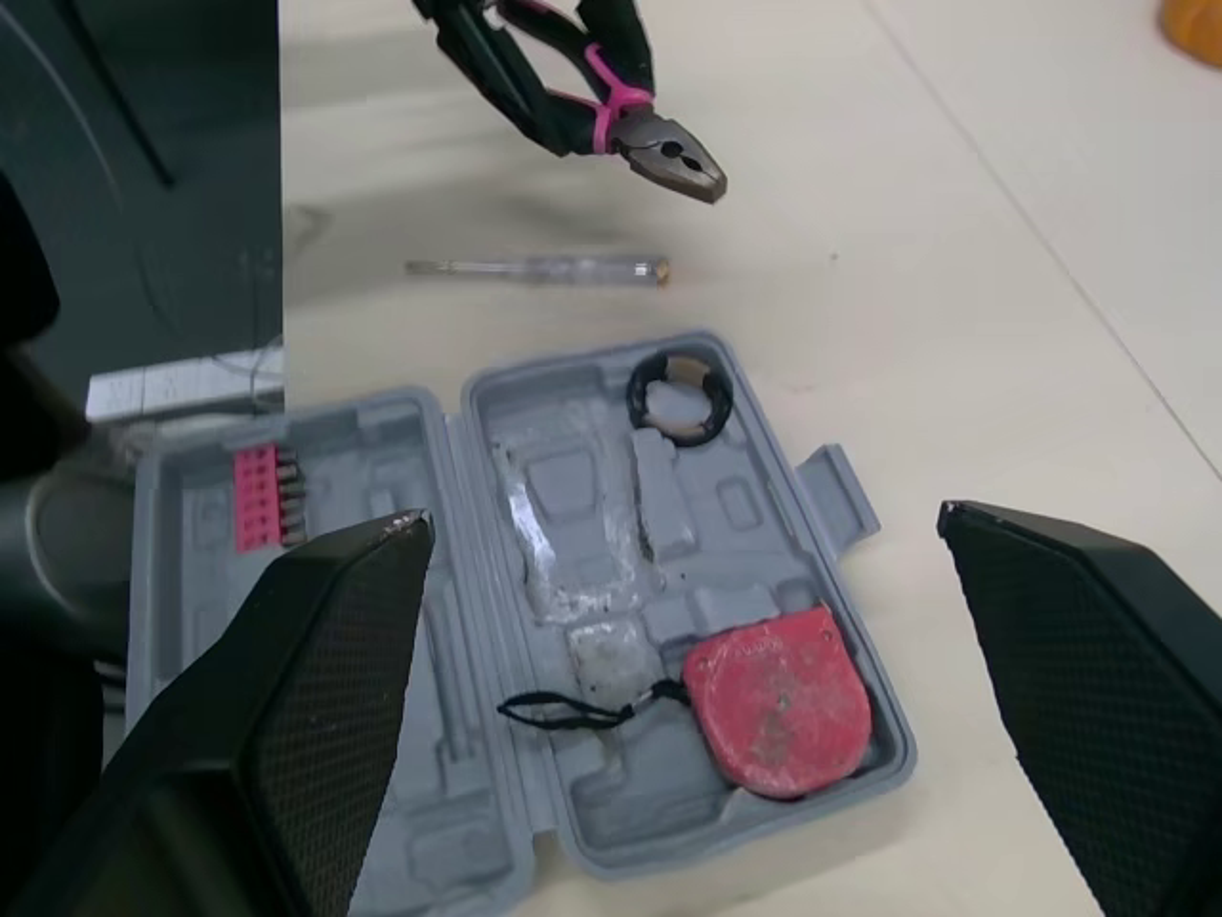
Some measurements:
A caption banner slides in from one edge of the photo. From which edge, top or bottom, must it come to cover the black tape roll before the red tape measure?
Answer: Top
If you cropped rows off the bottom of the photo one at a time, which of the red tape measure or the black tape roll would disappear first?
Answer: The red tape measure
